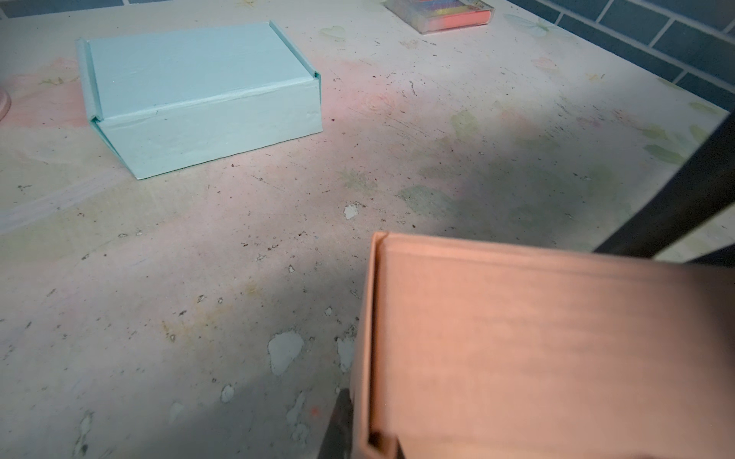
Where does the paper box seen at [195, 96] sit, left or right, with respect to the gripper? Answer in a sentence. For the paper box seen at [195, 96], it's left.
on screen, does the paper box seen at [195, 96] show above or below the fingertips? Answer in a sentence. The paper box seen at [195, 96] appears above the fingertips in the frame.
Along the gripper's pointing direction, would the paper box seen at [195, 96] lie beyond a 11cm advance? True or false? true
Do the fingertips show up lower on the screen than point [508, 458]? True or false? False.
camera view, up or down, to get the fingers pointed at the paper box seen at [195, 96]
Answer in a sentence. Shift up.
